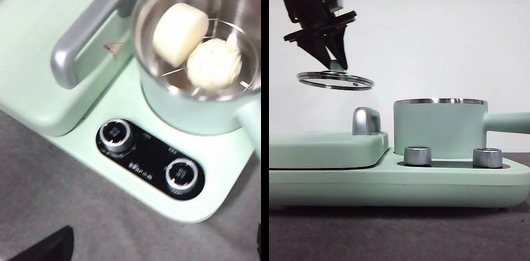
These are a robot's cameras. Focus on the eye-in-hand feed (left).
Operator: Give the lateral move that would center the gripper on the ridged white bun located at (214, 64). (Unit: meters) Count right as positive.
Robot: 0.047
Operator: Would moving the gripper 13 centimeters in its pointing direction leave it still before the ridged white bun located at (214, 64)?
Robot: yes
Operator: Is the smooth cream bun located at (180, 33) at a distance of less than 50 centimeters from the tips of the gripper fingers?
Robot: yes
